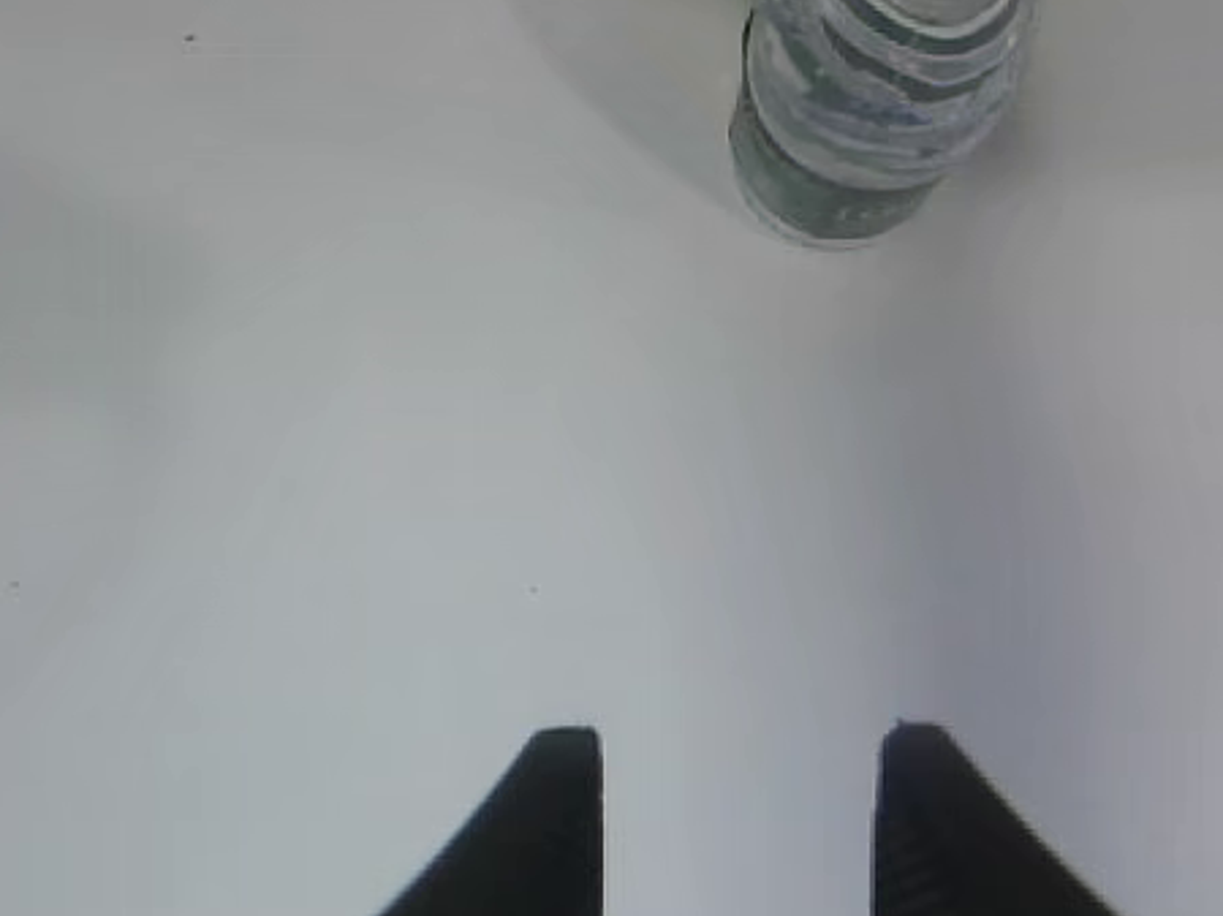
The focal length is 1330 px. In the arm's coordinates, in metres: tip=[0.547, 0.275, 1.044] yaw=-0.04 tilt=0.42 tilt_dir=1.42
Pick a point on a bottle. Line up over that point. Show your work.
Bottle: pixel (892, 20)
Where the gripper would land: (683, 638)
Gap right in the image ≈ 0.035 m
Gap up in the image ≈ 0.126 m
Image right, in the arm's axes = (cos(yaw), sin(yaw)) = (cos(-0.04), sin(-0.04)) = (0.999, -0.040)
Image up, in the arm's axes = (-sin(yaw), cos(yaw)) = (0.040, 0.999)
Move = gap right × image right + gap up × image up = 0.035 × (0.999, -0.040) + 0.126 × (0.040, 0.999) = (0.040, 0.124) m
New position = tip + move = (0.547, 0.275) + (0.040, 0.124) = (0.587, 0.399) m
Length of the move = √(0.040² + 0.124²) = 0.130 m
Lined up to begin with (within 0.02 m)? 0.130 ≥ 0.02, so no
